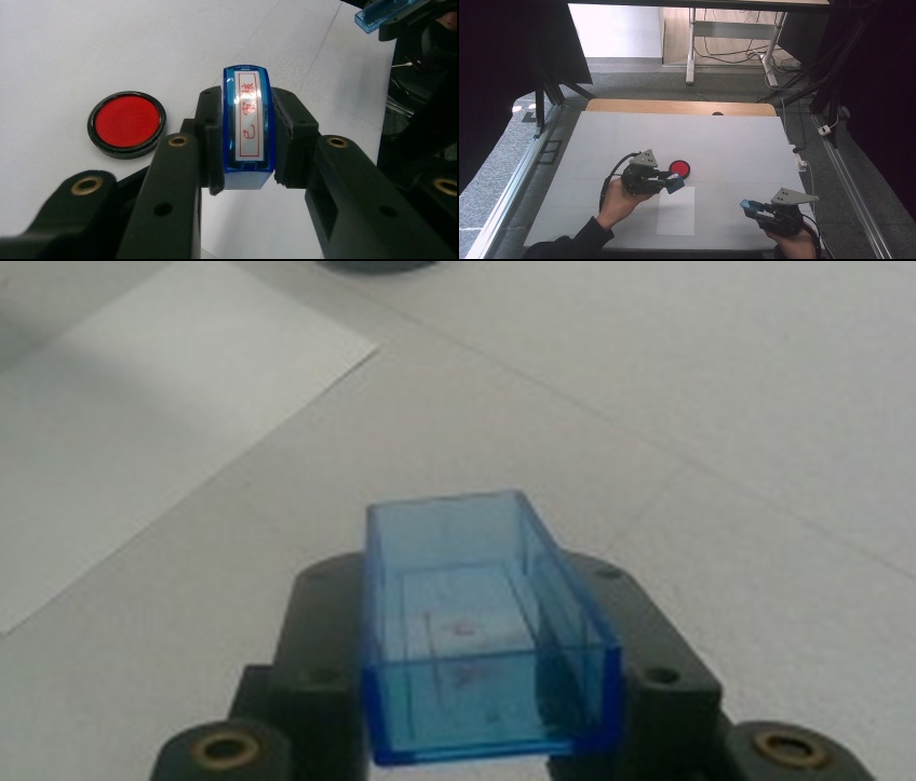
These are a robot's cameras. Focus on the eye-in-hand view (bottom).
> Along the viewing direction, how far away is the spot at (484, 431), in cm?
25.0
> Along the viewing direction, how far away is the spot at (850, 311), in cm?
27.0
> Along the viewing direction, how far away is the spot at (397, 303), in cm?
29.0
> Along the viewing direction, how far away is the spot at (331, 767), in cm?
7.4
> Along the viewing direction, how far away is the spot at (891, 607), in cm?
20.5
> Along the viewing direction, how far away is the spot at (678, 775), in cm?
7.6
